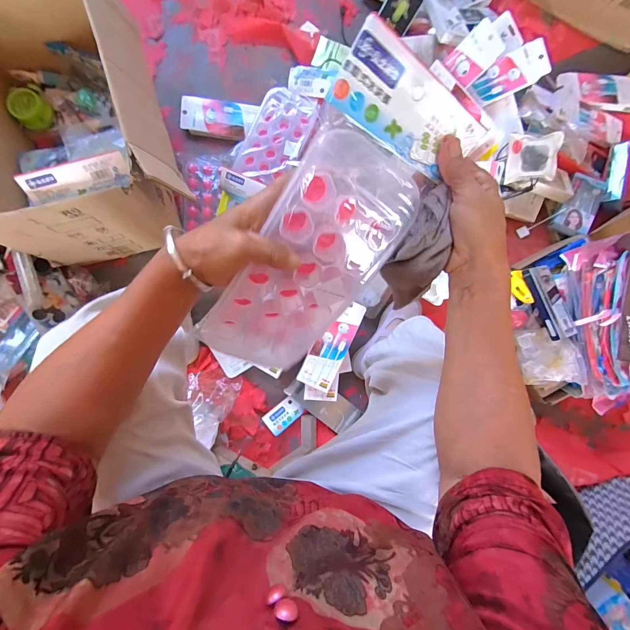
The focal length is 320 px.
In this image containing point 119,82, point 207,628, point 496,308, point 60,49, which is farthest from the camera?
point 60,49

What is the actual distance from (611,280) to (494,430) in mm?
598

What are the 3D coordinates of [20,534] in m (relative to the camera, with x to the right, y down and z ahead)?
(-0.158, 0.118, 0.170)

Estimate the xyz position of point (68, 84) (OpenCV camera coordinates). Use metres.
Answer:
(-0.503, -0.472, 0.646)

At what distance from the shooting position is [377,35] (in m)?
0.207

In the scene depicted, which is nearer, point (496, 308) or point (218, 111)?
point (496, 308)

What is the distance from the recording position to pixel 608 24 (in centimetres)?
79.2

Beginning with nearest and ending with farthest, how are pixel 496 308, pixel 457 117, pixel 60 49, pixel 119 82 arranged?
pixel 457 117
pixel 496 308
pixel 119 82
pixel 60 49

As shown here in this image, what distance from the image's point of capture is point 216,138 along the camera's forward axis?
769mm

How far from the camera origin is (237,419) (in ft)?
2.432

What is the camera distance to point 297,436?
78.8cm

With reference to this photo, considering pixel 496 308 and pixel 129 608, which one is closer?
pixel 129 608

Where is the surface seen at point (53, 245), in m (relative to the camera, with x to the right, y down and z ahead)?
(-0.488, -0.129, 0.590)

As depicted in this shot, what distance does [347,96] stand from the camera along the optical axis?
0.732 feet

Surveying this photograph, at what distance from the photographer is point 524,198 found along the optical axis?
0.768 m

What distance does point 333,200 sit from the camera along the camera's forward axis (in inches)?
10.35

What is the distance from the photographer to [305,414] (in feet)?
2.462

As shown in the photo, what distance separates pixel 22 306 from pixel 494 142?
1.042m

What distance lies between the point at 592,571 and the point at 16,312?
4.285 feet

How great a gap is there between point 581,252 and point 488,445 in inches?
23.51

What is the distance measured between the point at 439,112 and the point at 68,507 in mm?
389

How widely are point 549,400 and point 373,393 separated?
0.552 meters

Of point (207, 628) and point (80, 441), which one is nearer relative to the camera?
point (207, 628)
